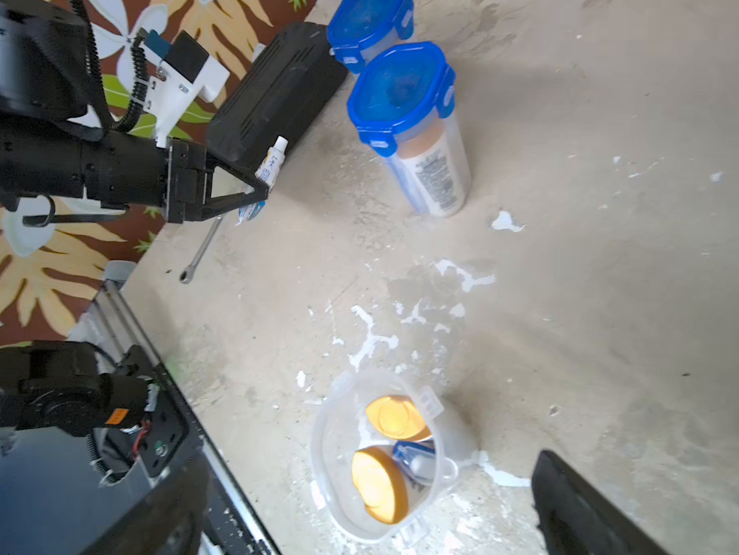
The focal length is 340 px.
From the look of it, the spot at x=543, y=139 is 362 millimeters from the camera.
The range from the camera to the spot at x=158, y=82 is 288 millimeters.
The photo places the spot at x=490, y=84 at a depth of 420 millimeters.
The camera depth at the spot at x=628, y=465 is 245 millimeters.
